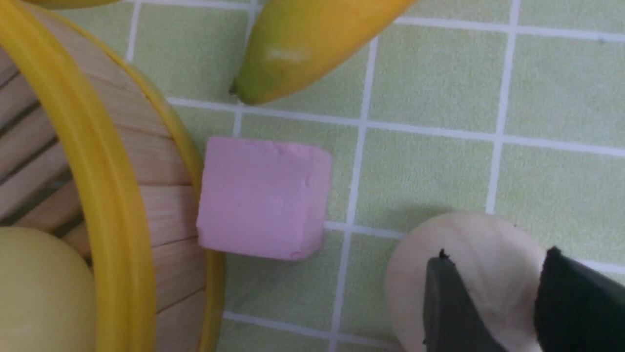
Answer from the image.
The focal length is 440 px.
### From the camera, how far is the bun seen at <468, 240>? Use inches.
5.3 in

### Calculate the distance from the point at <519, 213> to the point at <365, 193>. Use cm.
5.3 cm

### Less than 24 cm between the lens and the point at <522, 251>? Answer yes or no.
yes

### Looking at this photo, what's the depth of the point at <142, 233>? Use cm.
11.8 cm

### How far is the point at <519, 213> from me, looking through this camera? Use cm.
15.4 cm

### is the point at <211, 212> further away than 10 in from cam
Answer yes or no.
no

